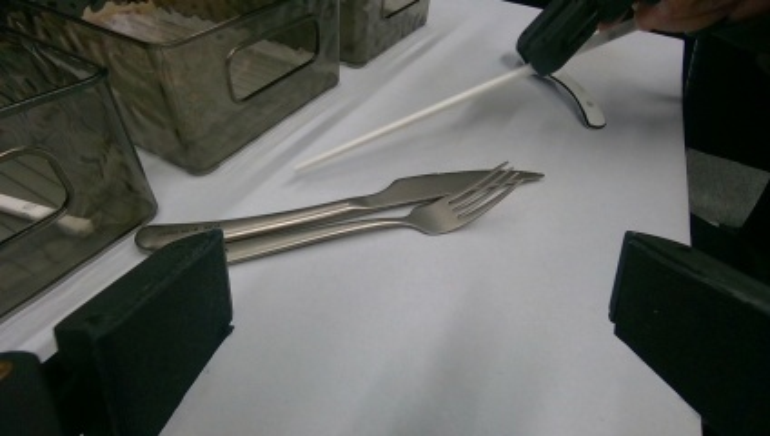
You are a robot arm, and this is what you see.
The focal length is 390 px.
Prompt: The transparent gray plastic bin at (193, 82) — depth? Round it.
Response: 20 centimeters

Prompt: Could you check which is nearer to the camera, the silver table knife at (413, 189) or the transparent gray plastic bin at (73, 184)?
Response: The transparent gray plastic bin

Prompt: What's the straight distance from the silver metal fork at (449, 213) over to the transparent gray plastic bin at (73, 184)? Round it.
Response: 17 centimeters

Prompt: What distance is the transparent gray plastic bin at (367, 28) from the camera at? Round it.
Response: 33 centimeters

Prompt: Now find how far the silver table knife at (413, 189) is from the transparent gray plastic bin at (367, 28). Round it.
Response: 17 centimeters

